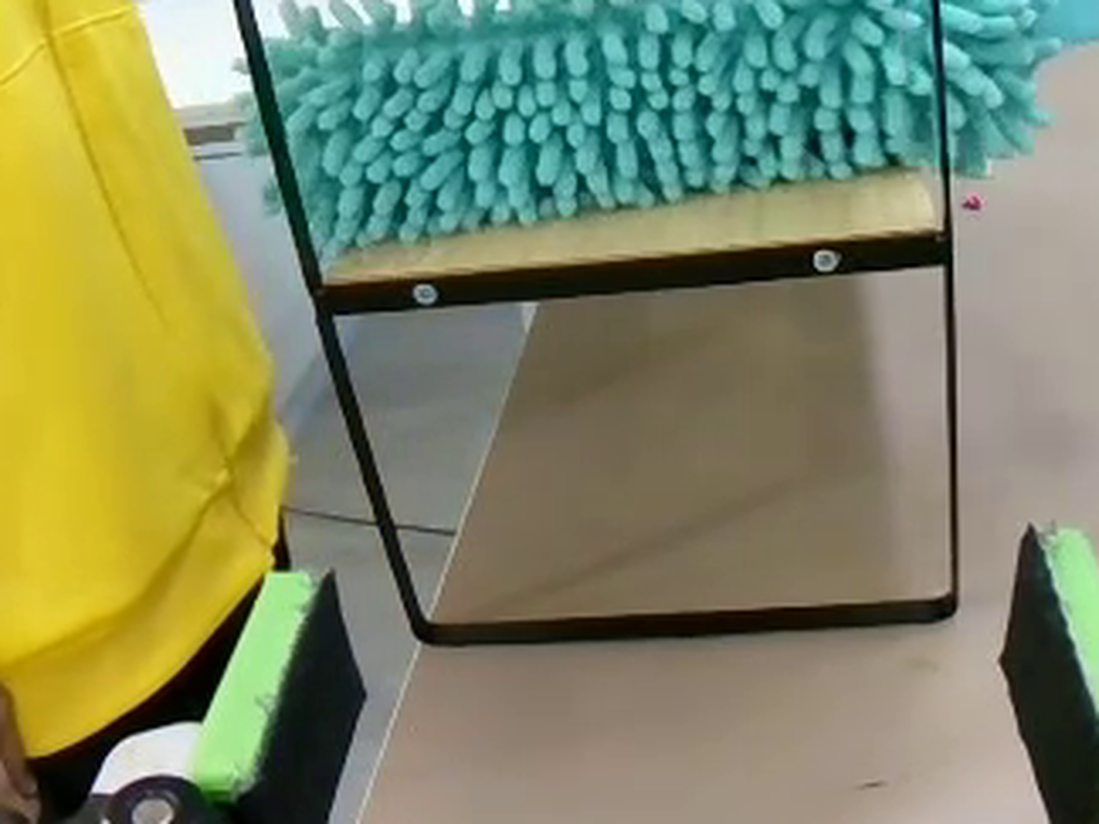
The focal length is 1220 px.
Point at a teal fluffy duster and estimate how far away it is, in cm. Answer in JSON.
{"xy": [758, 59], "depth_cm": 36.5}
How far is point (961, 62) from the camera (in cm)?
36.3
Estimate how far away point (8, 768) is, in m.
0.52
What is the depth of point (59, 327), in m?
0.55
